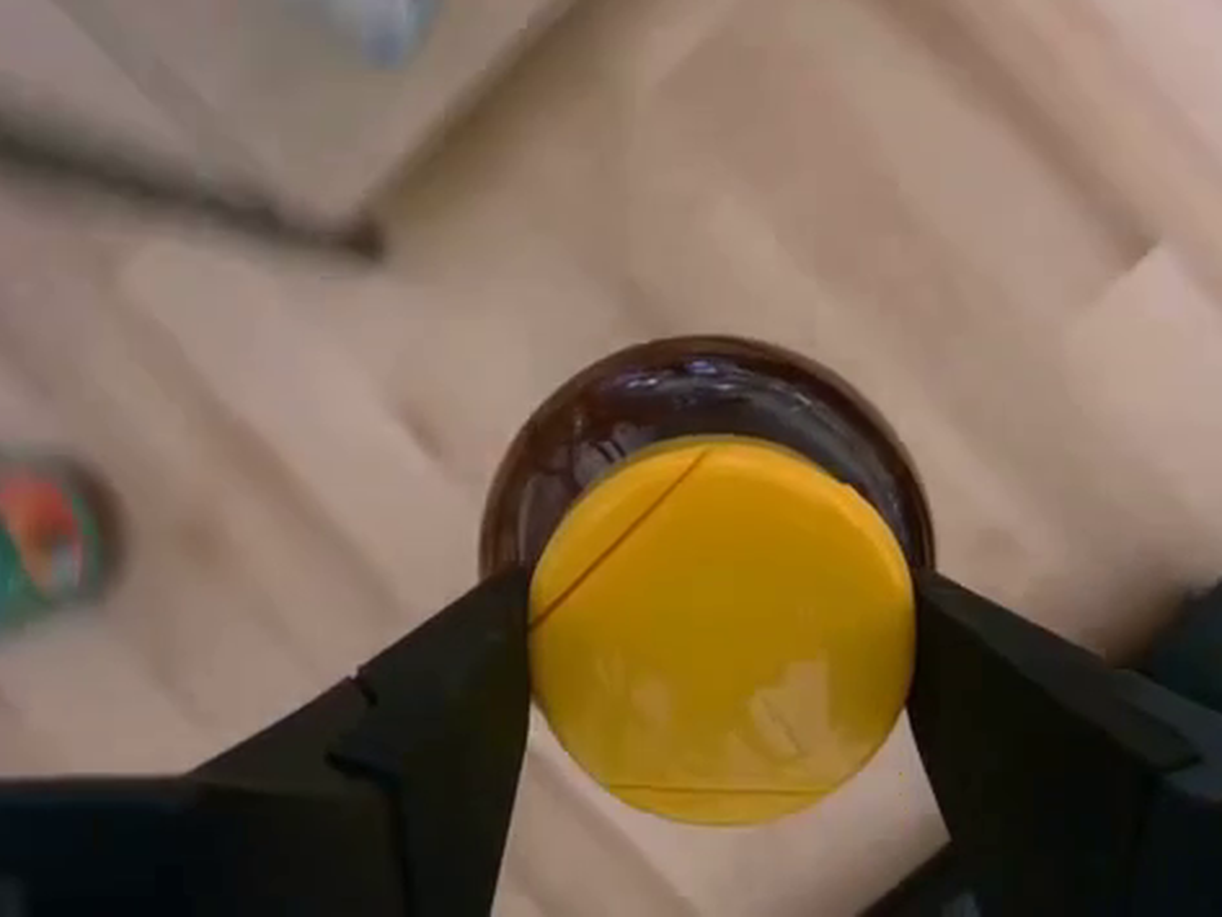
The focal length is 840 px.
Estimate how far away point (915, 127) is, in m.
0.277
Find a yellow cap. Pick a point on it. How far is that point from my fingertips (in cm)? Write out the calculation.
Where the fingertips would meet: at (725, 603), depth ≈ 10.9 cm
Yellow cap: at (722, 603), depth ≈ 9.7 cm
Forward = object depth - fingertip depth = 9.7 - 10.9 = -1.2 cm
Right of the fingertips ≈ -0.2 cm
Down from the fingertips ≈ -0.2 cm
Straight-line distance = √(forward² + right² + down²) = √((-1.2)² + (-0.2)² + (-0.2)²) = 1.2 cm
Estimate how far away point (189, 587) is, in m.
0.307
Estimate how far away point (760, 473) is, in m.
0.096
